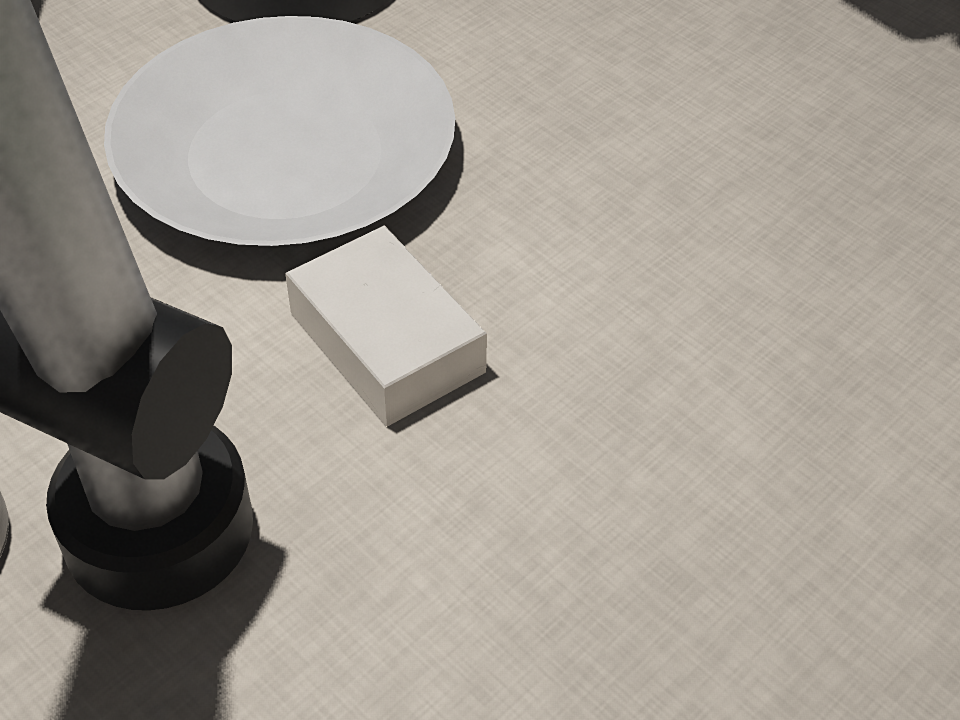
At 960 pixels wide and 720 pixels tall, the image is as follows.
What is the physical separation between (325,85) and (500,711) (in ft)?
1.16

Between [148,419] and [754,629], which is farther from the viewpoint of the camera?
[754,629]

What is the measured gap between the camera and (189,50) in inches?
27.45

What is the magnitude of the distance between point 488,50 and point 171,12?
17.7 centimetres

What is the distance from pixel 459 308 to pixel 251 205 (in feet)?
0.44

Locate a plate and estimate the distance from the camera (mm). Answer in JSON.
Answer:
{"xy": [279, 130], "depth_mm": 684}

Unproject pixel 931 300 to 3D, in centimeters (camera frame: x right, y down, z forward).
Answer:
(20.5, -2.7, 62.1)

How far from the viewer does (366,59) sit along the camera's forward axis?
0.70 m

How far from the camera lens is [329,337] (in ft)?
1.90

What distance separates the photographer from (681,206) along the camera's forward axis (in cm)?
65.8

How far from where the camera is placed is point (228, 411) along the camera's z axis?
57.5 cm

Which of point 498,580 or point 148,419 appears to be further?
point 498,580

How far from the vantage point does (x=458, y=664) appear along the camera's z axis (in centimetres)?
50.2

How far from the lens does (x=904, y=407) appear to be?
581mm

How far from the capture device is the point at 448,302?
0.58m

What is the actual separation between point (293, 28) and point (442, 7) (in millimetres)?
93

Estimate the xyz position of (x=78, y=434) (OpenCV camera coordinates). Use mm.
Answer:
(-129, 24, 439)

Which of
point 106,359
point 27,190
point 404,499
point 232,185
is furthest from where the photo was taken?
point 232,185
